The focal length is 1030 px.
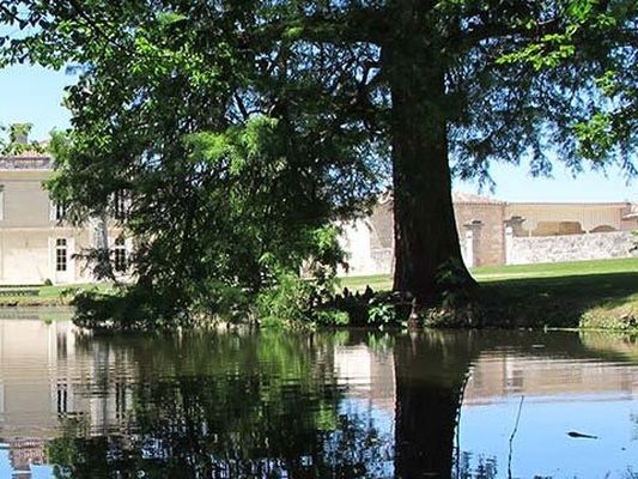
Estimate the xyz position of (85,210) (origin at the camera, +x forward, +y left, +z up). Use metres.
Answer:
(23.53, 5.32, 0.67)

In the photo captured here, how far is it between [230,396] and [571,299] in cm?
1160

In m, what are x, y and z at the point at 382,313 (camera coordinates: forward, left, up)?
(21.56, -1.33, -1.54)

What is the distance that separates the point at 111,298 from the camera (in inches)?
844

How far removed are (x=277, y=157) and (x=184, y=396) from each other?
8247 mm

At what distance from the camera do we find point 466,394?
10.2 m

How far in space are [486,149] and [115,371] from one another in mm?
10138

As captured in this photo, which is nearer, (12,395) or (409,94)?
(12,395)

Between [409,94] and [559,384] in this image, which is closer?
[559,384]

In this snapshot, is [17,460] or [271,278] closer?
[17,460]

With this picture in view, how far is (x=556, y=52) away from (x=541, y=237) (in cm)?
3461

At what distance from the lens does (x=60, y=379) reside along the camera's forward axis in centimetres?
1298

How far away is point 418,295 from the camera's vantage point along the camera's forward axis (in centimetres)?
2146

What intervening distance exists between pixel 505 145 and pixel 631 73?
3405mm

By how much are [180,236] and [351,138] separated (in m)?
3.94

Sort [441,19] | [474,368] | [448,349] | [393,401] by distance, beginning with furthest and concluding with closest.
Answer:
1. [441,19]
2. [448,349]
3. [474,368]
4. [393,401]

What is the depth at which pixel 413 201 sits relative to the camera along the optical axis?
67.0ft

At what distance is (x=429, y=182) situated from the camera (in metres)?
20.8

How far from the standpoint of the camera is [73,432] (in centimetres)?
845

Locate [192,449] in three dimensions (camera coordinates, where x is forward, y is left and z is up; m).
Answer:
(7.58, 0.93, -1.54)

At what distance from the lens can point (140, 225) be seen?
20728mm

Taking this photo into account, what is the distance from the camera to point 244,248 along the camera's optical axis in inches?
763

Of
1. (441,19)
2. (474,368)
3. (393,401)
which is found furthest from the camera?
(441,19)
